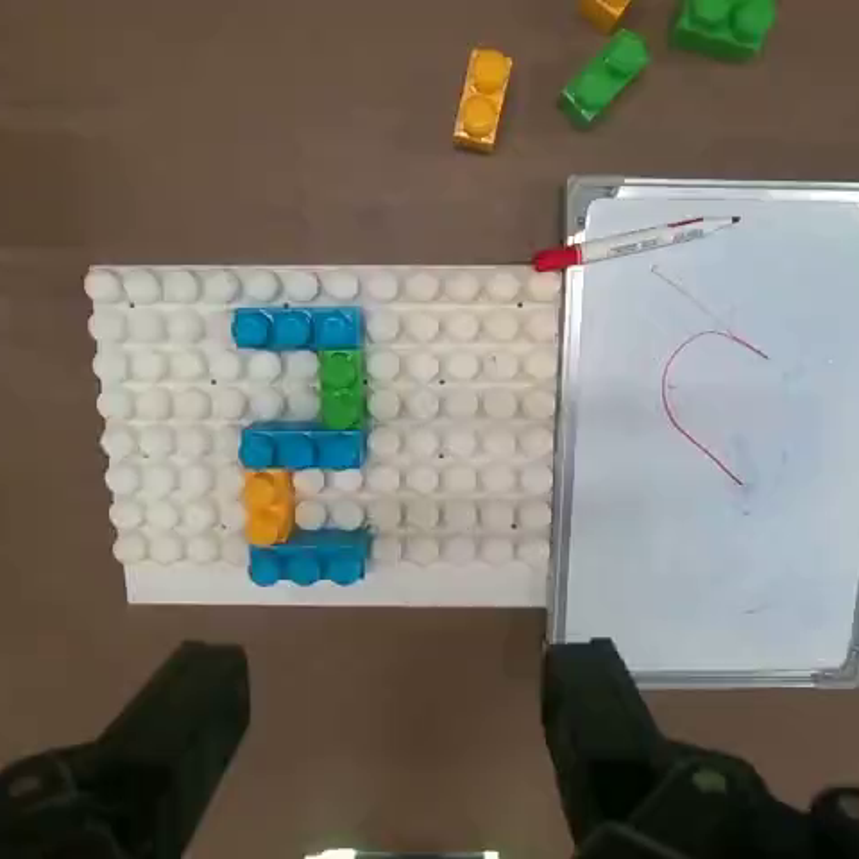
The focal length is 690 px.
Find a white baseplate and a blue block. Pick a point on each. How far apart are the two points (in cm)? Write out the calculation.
White baseplate: pixel (448, 493), depth ≈ 58.2 cm
Blue block: pixel (281, 330), depth ≈ 50.8 cm
Difference in the image plane ≈ 17.5 cm
Depth difference = 58.2 - 50.8 = 7.4 cm
Total distance = √(difference in the image plane² + depth difference²) = √(17.5² + 7.4²) = 19.0 cm
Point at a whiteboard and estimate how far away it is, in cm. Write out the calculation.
Pixel: (718, 500)
Edges: (718, 679), (749, 189)
Apparent span = √((749 - 718)² + (679 - 189)²) = 491 px
Actual span ≈ 42.4 cm
Depth = focal length · actual span / apparent span = 690 · 42.4 / 491 = 59.6 cm
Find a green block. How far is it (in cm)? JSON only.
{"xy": [623, 58], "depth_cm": 48.8}
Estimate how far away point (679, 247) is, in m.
0.545
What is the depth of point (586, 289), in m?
0.550
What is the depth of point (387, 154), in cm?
55.4
